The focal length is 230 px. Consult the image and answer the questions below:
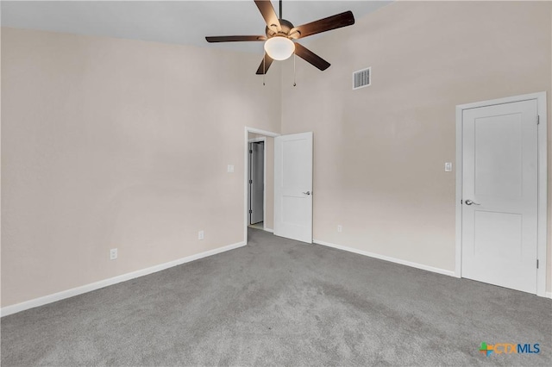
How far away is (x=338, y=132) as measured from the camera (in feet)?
12.6

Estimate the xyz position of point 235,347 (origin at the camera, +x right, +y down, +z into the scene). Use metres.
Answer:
(-0.30, 1.19, 1.67)

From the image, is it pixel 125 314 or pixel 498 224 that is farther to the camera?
pixel 498 224

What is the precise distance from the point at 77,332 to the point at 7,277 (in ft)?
3.03

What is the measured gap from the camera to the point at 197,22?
2766mm

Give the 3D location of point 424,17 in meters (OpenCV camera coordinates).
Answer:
(1.91, -2.13, 2.97)

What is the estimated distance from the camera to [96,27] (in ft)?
7.63

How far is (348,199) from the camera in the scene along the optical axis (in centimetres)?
373

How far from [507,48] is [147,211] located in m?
4.48

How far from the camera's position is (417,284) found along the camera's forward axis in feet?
8.62

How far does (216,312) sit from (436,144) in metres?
3.18

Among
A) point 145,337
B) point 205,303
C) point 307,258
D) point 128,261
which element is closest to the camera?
point 145,337

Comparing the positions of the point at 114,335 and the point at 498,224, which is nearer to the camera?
the point at 114,335

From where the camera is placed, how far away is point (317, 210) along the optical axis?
13.5ft

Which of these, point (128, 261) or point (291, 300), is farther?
point (128, 261)

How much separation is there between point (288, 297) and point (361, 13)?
3957 mm

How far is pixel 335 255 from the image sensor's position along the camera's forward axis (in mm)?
3539

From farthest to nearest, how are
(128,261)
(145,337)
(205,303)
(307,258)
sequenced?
(307,258) > (128,261) > (205,303) > (145,337)

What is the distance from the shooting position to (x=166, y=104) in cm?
301

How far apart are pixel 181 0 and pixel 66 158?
1988mm

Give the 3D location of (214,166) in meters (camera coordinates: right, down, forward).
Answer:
(-0.94, -0.26, 3.53)

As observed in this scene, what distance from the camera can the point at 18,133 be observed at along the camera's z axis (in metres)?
2.08

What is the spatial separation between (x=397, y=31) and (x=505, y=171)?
2240mm
